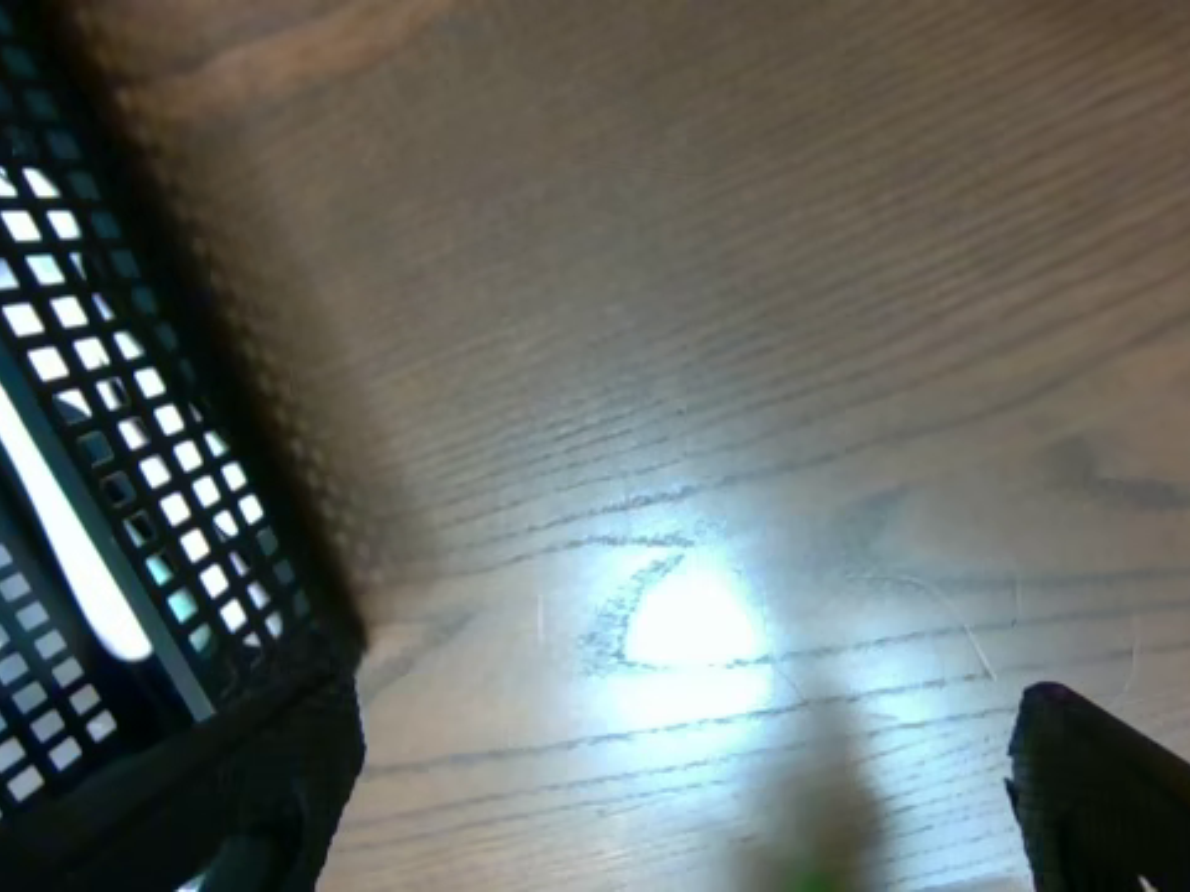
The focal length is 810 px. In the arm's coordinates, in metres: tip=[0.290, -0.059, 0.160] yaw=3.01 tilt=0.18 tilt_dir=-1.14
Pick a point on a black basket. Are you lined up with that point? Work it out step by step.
Black basket: at (23, 707)
Spot straight below the gripper: (732, 402)
Offset right in the image: about -0.242 m
Offset up in the image: about -0.107 m
Image right, in the arm's axes = (cos(yaw), sin(yaw)) = (cos(3.01), sin(3.01)) = (-0.991, 0.131)
Image up, in the arm's axes = (-sin(yaw), cos(yaw)) = (-0.131, -0.991)
Move = offset right * image right + offset up * image up = -0.242 * (-0.991, 0.131) + (-0.107) * (-0.131, -0.991) = (0.254, 0.074) m
Goal = tip + move = (0.290, -0.059) + (0.254, 0.074) = (0.544, 0.015) m
Distance to move = sqrt(0.254^2 + 0.074^2) = 0.265 m
Lined up (within 0.02 m)? 0.265 >= 0.02, so no
